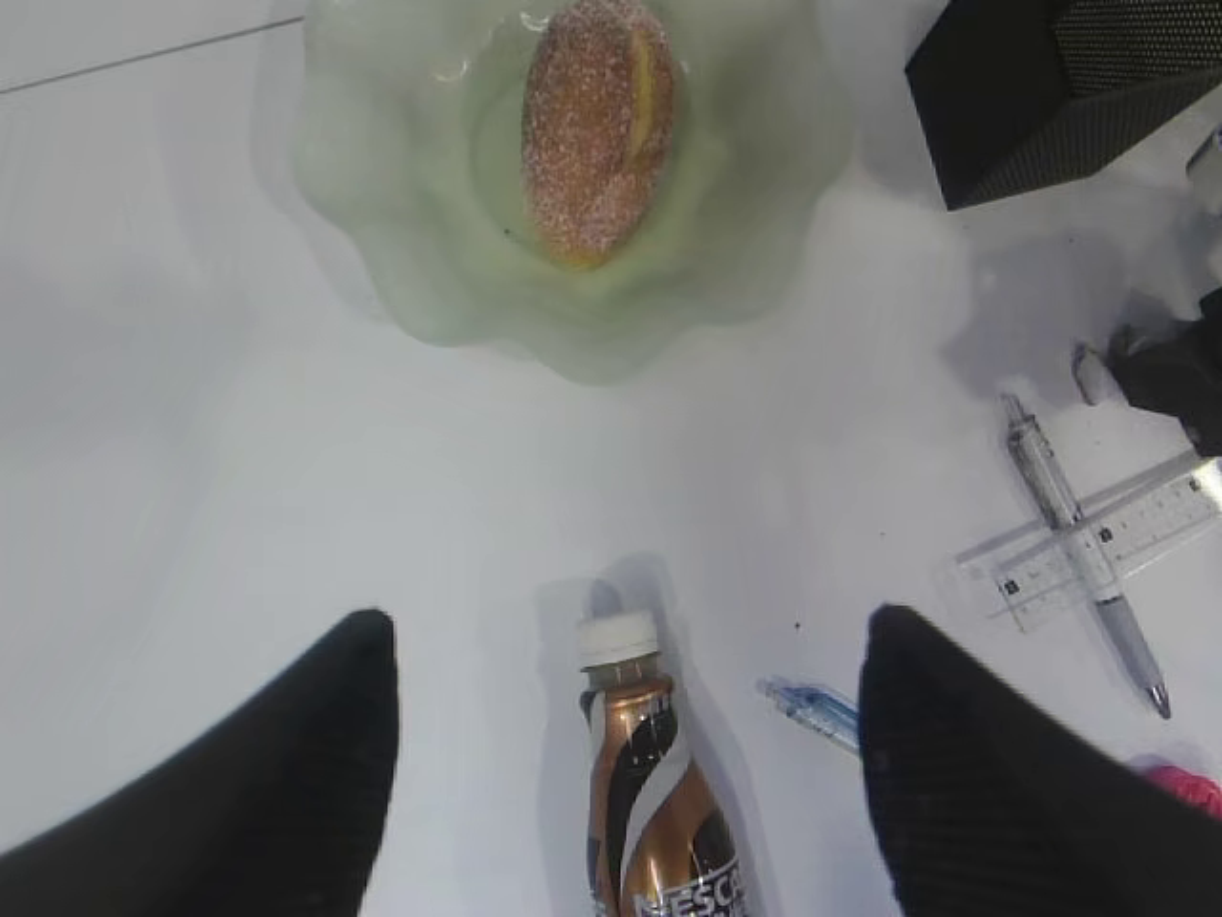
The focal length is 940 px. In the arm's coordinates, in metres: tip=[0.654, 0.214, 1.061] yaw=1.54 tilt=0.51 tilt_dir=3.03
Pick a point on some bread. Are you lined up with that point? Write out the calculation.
Bread: at (600, 85)
Going straight down, the gripper lands at: (587, 590)
Error right in the image ~ 0.000 m
Error up in the image ~ 0.193 m
Image right, in the arm's axes = (cos(yaw), sin(yaw)) = (cos(1.54), sin(1.54)) = (0.031, 1.000)
Image up, in the arm's axes = (-sin(yaw), cos(yaw)) = (-1.000, 0.031)
Move = error right * image right + error up * image up = 0.000 * (0.031, 1.000) + 0.193 * (-1.000, 0.031) = (-0.193, 0.006) m
Target = tip + move = (0.654, 0.214) + (-0.193, 0.006) = (0.461, 0.220) m
Length of the move = sqrt((-0.193)**2 + 0.006**2) = 0.193 m
Lined up (within 0.02 m)? 0.193 >= 0.02, so no
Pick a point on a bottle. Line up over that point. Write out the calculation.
Bottle: at (659, 854)
Going straight down, the gripper lands at: (587, 590)
Error right in the image ~ 0.026 m
Error up in the image ~ -0.090 m
Image right, in the arm's axes = (cos(yaw), sin(yaw)) = (cos(1.54), sin(1.54)) = (0.031, 1.000)
Image up, in the arm's axes = (-sin(yaw), cos(yaw)) = (-1.000, 0.031)
Move = error right * image right + error up * image up = 0.026 * (0.031, 1.000) + (-0.090) * (-1.000, 0.031) = (0.091, 0.023) m
Target = tip + move = (0.654, 0.214) + (0.091, 0.023) = (0.745, 0.237) m
Length of the move = sqrt(0.091**2 + 0.023**2) = 0.094 m
Lined up already (within 0.02 m)? 0.094 >= 0.02, so no
